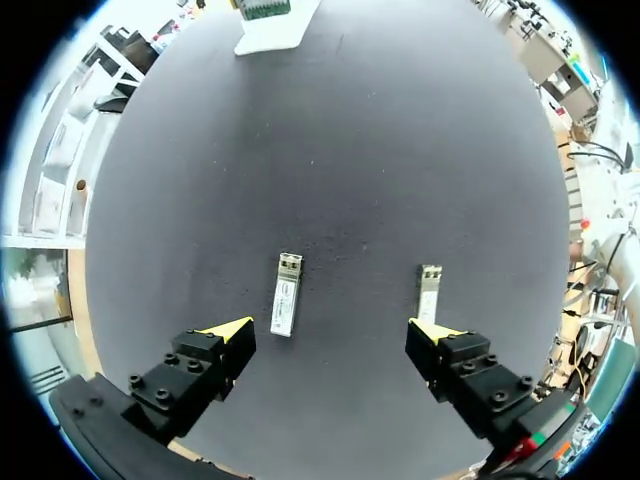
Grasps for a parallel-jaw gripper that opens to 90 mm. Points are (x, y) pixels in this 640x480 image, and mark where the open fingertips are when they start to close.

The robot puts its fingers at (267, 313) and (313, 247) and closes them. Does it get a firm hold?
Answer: No

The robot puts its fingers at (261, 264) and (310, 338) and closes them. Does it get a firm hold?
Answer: No

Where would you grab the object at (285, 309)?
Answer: [[261, 289], [314, 300]]

